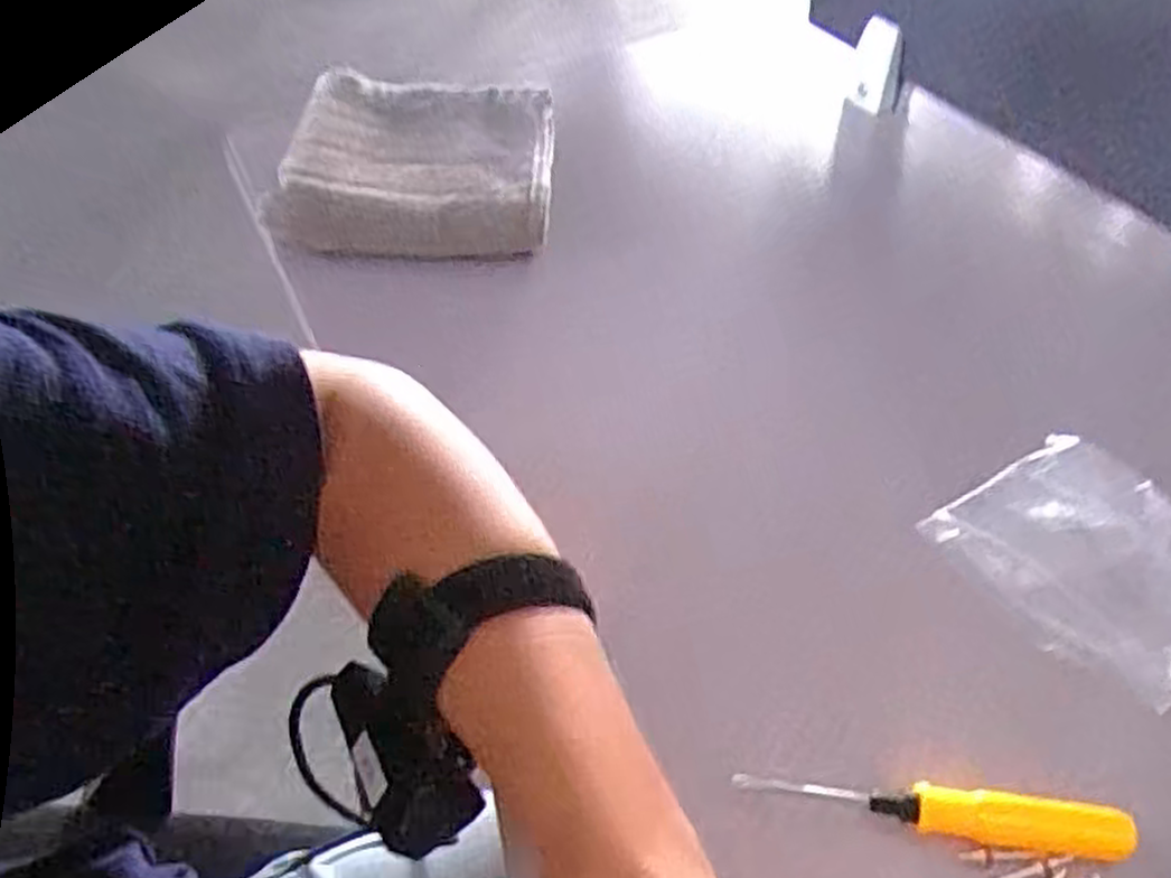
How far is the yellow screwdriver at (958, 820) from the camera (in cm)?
29.8
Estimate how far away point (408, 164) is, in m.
0.564
